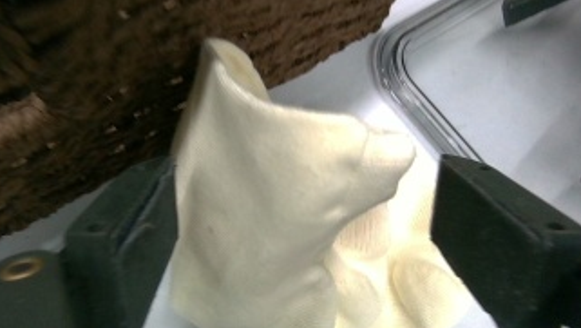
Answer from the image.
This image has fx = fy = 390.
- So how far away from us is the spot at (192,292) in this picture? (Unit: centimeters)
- 9.9cm
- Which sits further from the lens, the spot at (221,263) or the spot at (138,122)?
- The spot at (138,122)
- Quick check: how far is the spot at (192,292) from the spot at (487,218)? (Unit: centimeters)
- 7.0cm
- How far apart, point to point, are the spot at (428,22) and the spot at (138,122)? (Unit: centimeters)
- 15.9cm
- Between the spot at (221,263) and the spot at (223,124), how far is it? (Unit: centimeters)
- 3.3cm
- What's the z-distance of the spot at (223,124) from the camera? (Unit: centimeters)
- 8.2cm
